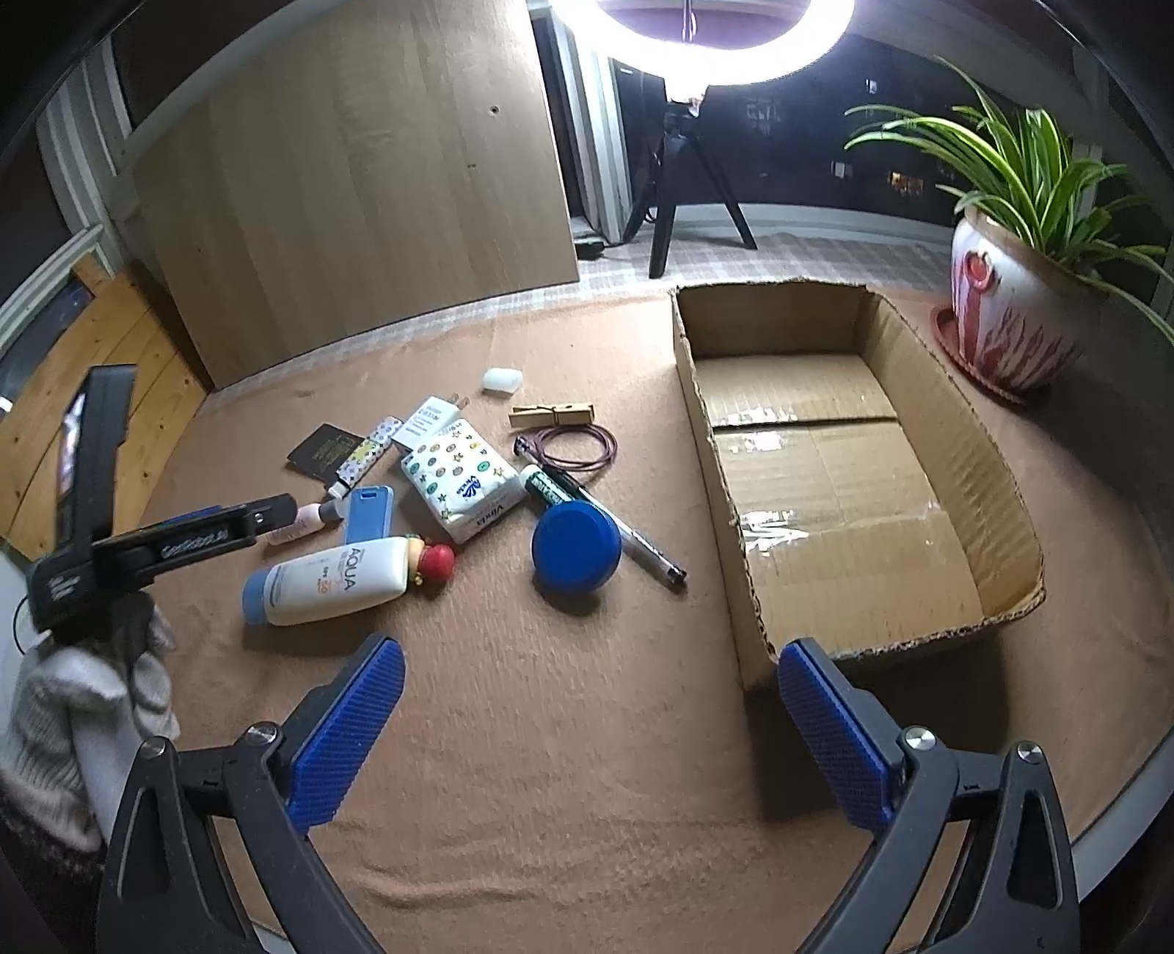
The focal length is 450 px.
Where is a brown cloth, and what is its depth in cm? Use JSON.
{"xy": [572, 780], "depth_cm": 18.8}
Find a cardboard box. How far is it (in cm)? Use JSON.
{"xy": [874, 525], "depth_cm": 22.7}
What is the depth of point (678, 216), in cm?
49.1
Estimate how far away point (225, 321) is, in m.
0.42
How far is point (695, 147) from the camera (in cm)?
34.1
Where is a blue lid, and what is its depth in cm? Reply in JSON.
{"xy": [577, 538], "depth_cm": 23.4}
